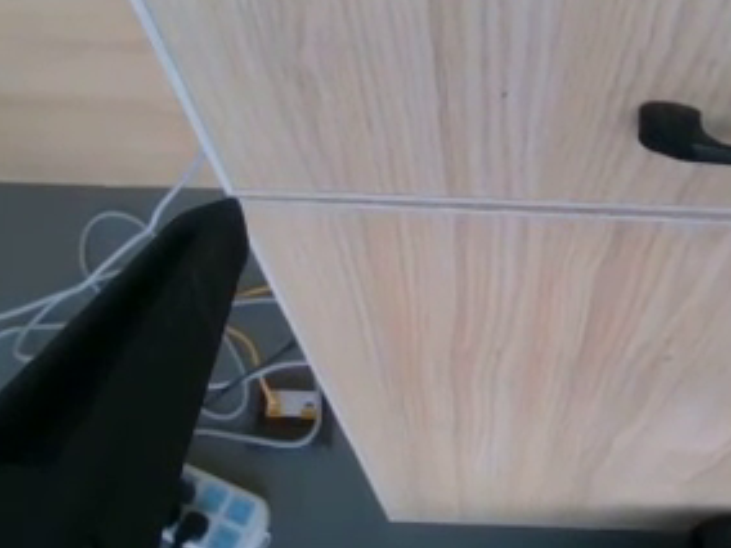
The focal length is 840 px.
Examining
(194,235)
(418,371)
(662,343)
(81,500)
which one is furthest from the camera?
(418,371)

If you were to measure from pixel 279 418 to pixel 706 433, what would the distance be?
0.56 metres

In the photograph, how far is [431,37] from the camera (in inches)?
10.21

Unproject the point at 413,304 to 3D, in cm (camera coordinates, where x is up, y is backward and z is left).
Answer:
(-1.5, -43.4, -2.6)

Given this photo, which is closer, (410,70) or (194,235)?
(194,235)

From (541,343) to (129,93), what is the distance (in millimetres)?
690

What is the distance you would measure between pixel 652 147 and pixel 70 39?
2.619 feet

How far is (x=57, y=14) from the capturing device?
91.4cm

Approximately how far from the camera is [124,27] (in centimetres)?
92.1

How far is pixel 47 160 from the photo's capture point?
1.15 metres

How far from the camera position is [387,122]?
0.30m

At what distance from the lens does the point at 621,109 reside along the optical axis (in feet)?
0.91

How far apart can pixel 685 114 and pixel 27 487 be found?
0.24m

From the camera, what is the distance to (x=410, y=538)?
3.203ft

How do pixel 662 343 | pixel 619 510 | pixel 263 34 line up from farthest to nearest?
pixel 619 510
pixel 662 343
pixel 263 34

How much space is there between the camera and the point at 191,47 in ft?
0.91

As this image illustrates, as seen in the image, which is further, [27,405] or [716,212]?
[716,212]

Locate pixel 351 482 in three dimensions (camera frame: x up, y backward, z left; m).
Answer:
(-0.238, -1.006, 0.010)

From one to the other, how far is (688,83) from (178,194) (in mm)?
953

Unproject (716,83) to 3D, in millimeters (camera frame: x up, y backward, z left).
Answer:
(62, -260, -113)

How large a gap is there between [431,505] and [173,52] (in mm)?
658

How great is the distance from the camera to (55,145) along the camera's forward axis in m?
1.11

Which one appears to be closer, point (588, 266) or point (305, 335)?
point (588, 266)
